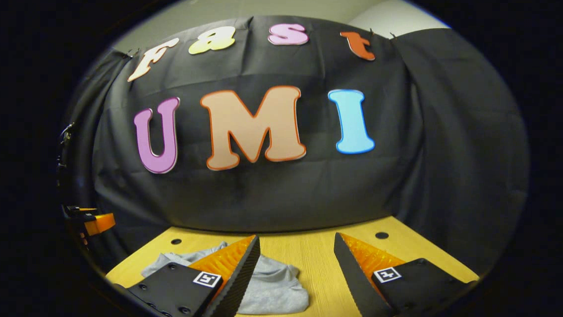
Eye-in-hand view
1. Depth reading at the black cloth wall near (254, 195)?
522 millimetres
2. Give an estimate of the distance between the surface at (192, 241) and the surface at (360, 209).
746 millimetres
